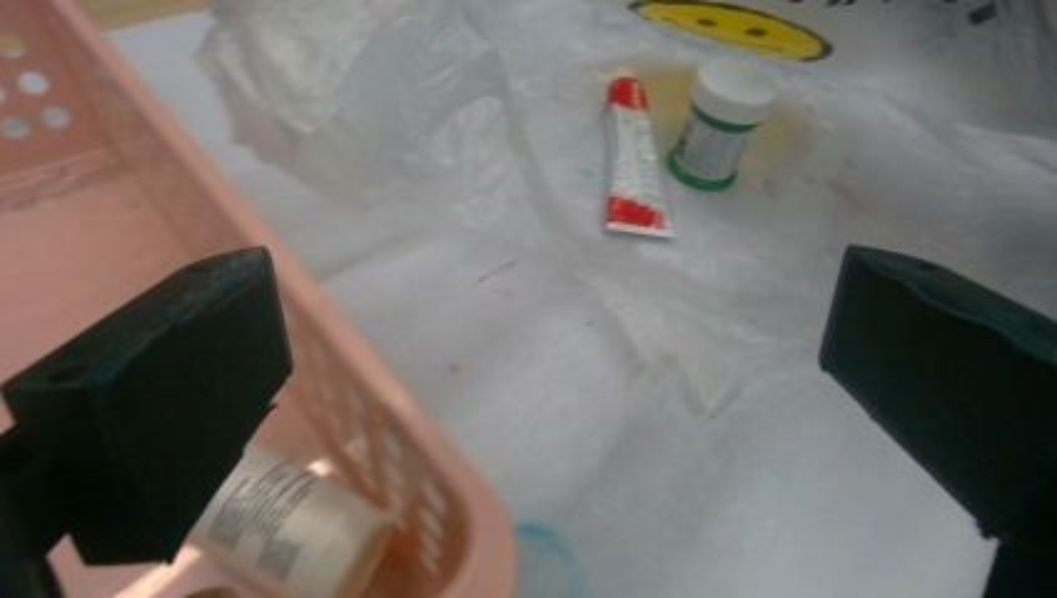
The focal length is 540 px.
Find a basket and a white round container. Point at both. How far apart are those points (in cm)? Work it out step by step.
Basket: at (118, 205), depth ≈ 23.6 cm
White round container: at (736, 93), depth ≈ 25.7 cm
Offset across the image ≈ 28.6 cm
Depth offset = 25.7 - 23.6 = 2.1 cm
Distance = √(offset across the image² + depth offset²) = √(28.6² + 2.1²) = 28.7 cm
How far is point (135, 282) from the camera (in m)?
0.213
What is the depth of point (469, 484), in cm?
9.9
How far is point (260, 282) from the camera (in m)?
0.075
